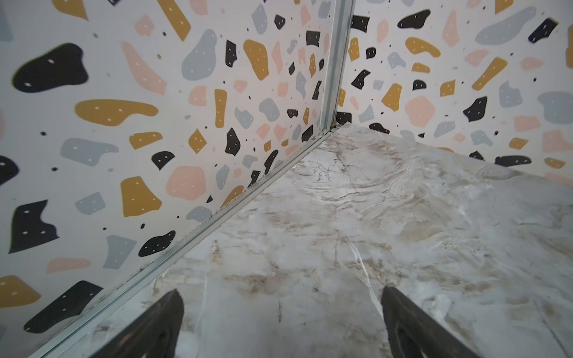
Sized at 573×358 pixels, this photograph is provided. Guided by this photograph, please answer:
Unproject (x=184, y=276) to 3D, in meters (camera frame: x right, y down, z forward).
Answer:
(-0.106, 0.090, 0.217)

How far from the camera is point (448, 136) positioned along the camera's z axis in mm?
430

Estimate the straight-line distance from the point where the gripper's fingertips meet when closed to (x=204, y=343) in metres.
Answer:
0.13

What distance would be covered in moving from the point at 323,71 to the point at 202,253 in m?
0.45

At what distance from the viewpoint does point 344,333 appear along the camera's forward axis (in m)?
0.18

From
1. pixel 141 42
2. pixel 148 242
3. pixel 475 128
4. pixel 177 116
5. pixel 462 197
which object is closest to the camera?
pixel 141 42

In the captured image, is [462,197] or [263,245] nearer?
[263,245]

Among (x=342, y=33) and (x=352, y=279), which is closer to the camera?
(x=352, y=279)

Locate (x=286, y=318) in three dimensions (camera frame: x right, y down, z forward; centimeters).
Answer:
(0.4, 11.5, 18.8)

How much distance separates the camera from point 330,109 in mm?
530

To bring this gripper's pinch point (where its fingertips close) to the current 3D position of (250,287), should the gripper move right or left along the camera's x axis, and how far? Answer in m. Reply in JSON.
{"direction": "left", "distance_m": 0.032}

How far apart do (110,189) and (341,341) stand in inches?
10.62

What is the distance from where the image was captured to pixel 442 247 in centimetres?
24.6

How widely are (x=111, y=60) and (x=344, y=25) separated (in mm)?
435

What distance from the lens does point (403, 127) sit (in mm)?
473

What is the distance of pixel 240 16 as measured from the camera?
0.27 m

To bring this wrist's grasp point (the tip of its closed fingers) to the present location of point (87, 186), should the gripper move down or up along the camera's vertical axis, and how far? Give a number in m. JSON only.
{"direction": "up", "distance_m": 0.051}

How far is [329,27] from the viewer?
428 millimetres

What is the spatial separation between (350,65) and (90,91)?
485 millimetres

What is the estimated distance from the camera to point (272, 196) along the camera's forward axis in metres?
0.31

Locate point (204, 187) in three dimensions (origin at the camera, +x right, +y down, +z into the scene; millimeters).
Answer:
(-123, 1, 316)

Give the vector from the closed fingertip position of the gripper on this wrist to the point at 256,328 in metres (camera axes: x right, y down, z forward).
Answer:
(-0.023, 0.069, 0.088)

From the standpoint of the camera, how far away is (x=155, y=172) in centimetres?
24.8

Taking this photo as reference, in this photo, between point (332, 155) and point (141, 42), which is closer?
point (141, 42)

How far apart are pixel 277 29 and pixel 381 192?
29.7 cm

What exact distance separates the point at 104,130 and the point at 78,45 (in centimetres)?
6.5

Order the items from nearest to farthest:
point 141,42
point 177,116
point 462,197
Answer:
point 141,42
point 177,116
point 462,197
